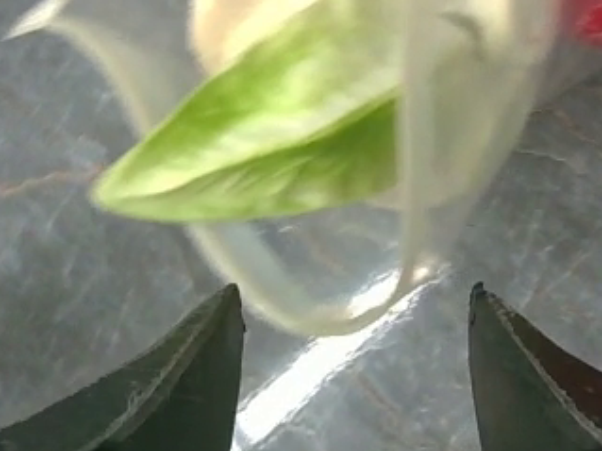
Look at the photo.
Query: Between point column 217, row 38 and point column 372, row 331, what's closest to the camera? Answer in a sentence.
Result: That's point column 217, row 38.
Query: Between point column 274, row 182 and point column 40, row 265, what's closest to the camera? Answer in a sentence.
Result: Point column 274, row 182 is the nearer one.
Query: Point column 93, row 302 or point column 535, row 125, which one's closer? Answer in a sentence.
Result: Point column 535, row 125 is closer to the camera.
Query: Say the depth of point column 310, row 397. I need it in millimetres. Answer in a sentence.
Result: I'd estimate 318mm.
